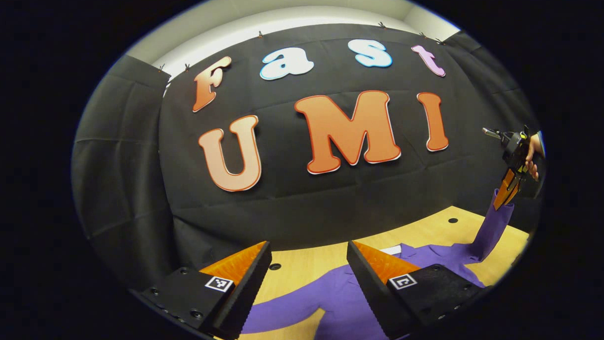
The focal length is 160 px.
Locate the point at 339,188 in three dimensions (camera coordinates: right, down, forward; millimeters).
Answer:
(151, 86, 628)

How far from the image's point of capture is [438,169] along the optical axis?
563 millimetres

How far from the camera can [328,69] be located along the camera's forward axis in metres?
0.56

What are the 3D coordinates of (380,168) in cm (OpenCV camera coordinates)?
(32.1, -1.2, 59.1)

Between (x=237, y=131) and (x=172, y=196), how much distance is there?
1.935 ft

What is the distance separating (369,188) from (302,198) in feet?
0.93

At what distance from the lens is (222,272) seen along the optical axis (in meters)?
0.08

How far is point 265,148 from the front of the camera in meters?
0.62

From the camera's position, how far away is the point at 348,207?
0.64 meters

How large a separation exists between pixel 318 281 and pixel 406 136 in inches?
29.19

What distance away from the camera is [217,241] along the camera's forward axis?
0.73 m

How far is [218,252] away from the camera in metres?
0.72

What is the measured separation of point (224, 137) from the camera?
2.085 ft

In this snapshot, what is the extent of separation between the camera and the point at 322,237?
0.69 meters

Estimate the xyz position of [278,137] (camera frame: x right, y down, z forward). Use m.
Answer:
(-0.094, -0.147, 0.610)

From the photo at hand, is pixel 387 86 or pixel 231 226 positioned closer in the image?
pixel 387 86

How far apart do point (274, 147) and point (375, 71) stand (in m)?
0.60

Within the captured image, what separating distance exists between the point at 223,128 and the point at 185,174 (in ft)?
1.15

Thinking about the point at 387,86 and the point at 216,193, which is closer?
the point at 387,86

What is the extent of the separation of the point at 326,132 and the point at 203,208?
0.73m

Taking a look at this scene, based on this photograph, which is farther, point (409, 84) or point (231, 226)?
point (231, 226)
